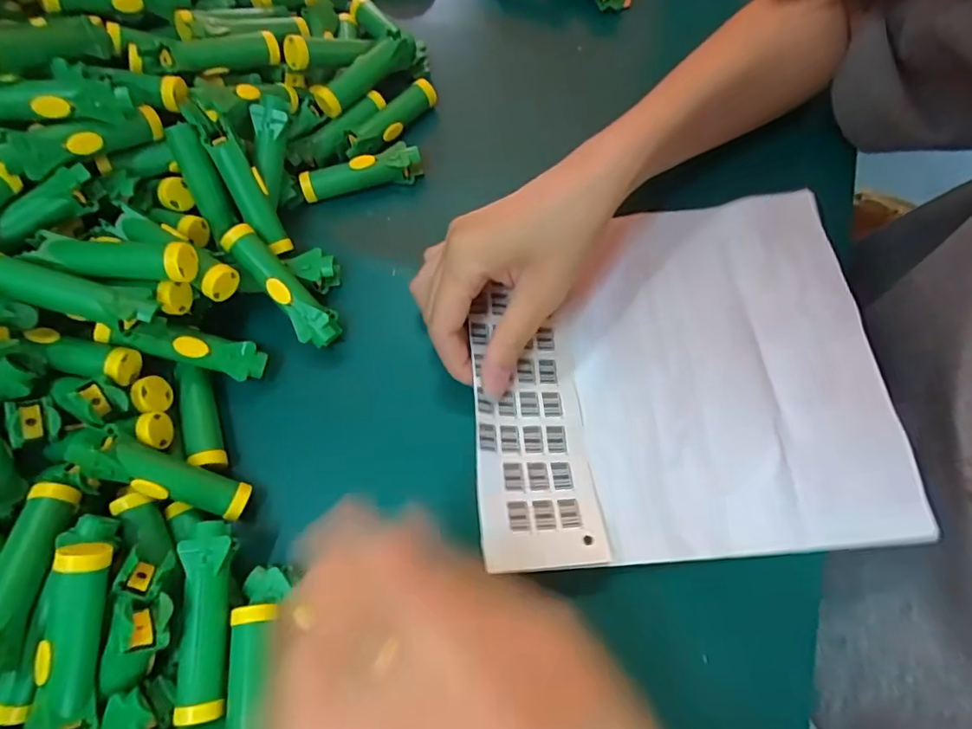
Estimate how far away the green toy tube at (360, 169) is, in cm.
35.6
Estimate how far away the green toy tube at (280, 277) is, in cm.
30.7
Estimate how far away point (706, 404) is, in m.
0.289
